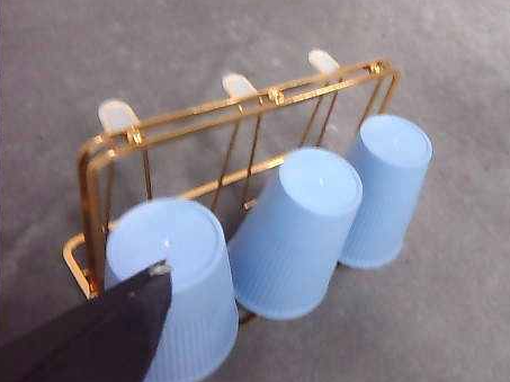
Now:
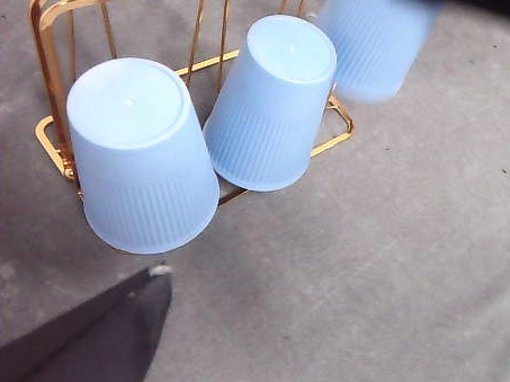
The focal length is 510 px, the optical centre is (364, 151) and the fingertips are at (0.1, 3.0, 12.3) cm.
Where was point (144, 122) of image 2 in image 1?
[180, 265]
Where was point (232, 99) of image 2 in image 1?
[261, 228]
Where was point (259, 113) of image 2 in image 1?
[287, 243]
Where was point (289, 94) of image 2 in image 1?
[317, 225]
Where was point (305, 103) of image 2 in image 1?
[331, 231]
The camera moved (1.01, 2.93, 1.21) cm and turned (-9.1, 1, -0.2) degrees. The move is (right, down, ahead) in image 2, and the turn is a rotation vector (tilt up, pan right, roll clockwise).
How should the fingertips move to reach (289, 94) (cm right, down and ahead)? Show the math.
Match in image 1: (317, 225)
Lens distortion: small
Corrected for the turn = (317, 225) rotated by (9.1, -1, 0.2) degrees = (308, 143)
Shift in y = 143 - 94 = 49 px
Pixels from centre = 143 - 151 = -8 px
Depth = (focal length × move down - pixels from centre × move ahead) / shift = (510 × 2.93 - (-8) × 1.21) / 49 = (1494.3 - (-9.68)) / 49 = 1503.98 / 49 = 30.7 cm
Right of the camera = (x - centre x) × depth / focal length = (289 - 364) × 30.7 / 510 = -4.5 cm
Down from the camera = (y - centre y) × depth / focal length = (94 - 151) × 30.7 / 510 = -3.4 cm
From the fingertips = (right, down, depth) - fingertips = (-4.5, -3.4, 30.7) - (0.1, 3.0, 12.3) = (-4.6, -6.4, 18.4) cm
Is that point where the fingertips would close? no
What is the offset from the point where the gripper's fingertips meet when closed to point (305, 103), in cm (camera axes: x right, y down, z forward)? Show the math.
Match in image 1: (331, 231)
Lens distortion: small
Corrected for the turn = (331, 231) rotated by (9.1, -1, 0.2) degrees = (322, 149)
Shift in y = 149 - 103 = 46 px
Pixels from centre = 149 - 151 = -2 px
Depth = (focal length × move down - pixels from centre × move ahead) / shift = (510 × 2.93 - (-2) × 1.21) / 46 = (1494.3 - (-2.42)) / 46 = 1496.72 / 46 = 32.5 cm
Right of the camera = (x - centre x) × depth / focal length = (305 - 364) × 32.5 / 510 = -3.8 cm
Down from the camera = (y - centre y) × depth / focal length = (103 - 151) × 32.5 / 510 = -3.1 cm
From the fingertips = (right, down, depth) - fingertips = (-3.8, -3.1, 32.5) - (0.1, 3.0, 12.3) = (-3.9, -6.1, 20.2) cm
Is that point where the fingertips would close? no
